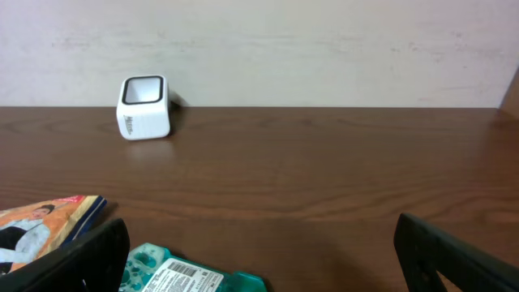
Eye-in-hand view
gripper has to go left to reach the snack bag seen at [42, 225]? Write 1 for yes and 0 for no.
1
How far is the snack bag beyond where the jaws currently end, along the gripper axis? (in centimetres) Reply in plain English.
The approach depth from the fingertips to the snack bag is about 11.7 centimeters.
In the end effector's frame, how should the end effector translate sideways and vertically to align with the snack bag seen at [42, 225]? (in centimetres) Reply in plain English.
Aligning the claw with the snack bag seen at [42, 225] in the tool frame takes 20.2 centimeters to the left and 9.9 centimeters down.
